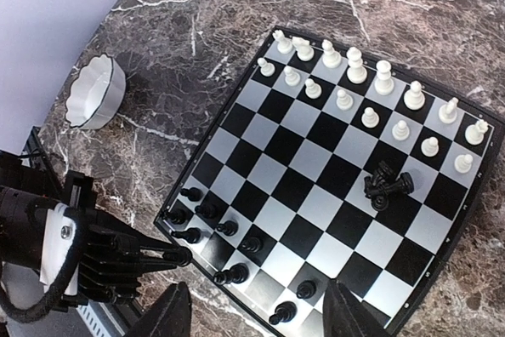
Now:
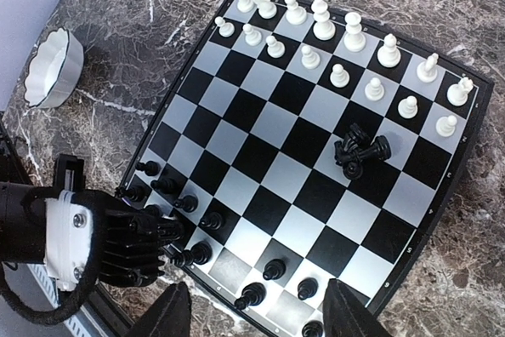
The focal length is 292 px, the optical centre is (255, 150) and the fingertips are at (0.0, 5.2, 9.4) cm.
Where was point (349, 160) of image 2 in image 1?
[377, 193]
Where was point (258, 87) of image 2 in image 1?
[297, 125]
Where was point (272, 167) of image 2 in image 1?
[308, 198]
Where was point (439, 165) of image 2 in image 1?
[456, 198]
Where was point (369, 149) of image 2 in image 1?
[395, 184]
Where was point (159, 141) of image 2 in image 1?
[202, 170]
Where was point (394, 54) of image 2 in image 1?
[418, 98]
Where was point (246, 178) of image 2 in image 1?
[283, 207]
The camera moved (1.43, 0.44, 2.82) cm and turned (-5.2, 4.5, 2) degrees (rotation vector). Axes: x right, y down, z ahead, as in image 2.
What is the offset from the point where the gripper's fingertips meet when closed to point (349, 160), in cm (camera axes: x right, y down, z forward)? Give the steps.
In image 1: (377, 193)
Lens distortion: small
Corrected for the turn = (377, 193) rotated by (5.2, -4.5, -2) degrees = (351, 162)
Parallax in x = 351 − 349 = 2 px, too small to triangulate
Estimated depth ≈ 20.4 cm
Right of the camera ≈ 6.8 cm
Down from the camera ≈ 0.7 cm
Offset = (right, down, depth) − fingertips = (6.8, 0.7, 20.4) − (0.0, 5.2, 9.4) = (6.8, -4.5, 11.0) cm
Would closing now pinch that exact spot? no
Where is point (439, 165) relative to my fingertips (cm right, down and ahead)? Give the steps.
In image 1: (456, 198)
Lens distortion: too large to triangulate
Estimated depth ≈ 19.3 cm
Right of the camera ≈ 14.1 cm
Down from the camera ≈ 1.2 cm
Offset = (right, down, depth) − fingertips = (14.1, 1.2, 19.3) − (0.0, 5.2, 9.4) = (14.1, -4.0, 9.9) cm
Would closing now pinch that exact spot? no
